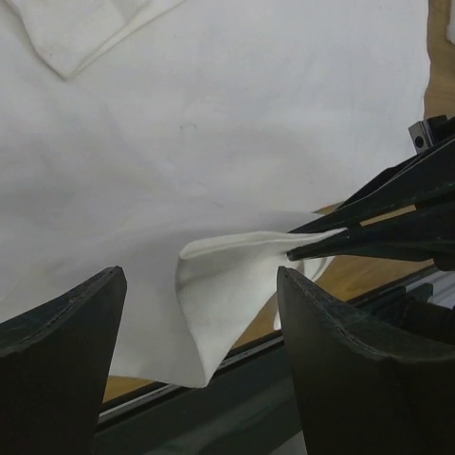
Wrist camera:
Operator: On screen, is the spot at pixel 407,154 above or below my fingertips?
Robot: above
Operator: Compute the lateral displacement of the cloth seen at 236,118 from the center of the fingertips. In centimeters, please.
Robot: 2.5 right
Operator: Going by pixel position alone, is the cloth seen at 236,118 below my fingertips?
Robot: no
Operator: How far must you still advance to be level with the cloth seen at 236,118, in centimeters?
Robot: 19.7
